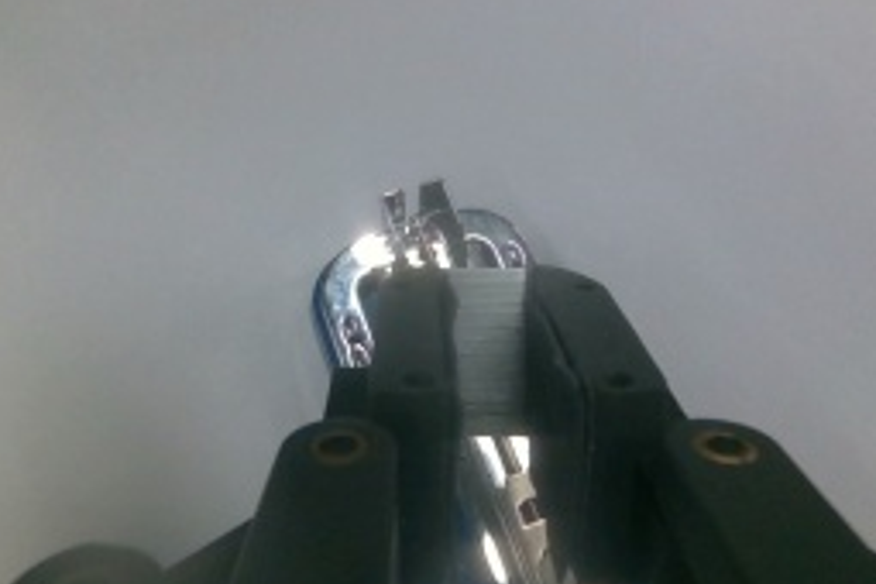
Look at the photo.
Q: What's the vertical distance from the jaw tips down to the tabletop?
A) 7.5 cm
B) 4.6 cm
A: A) 7.5 cm
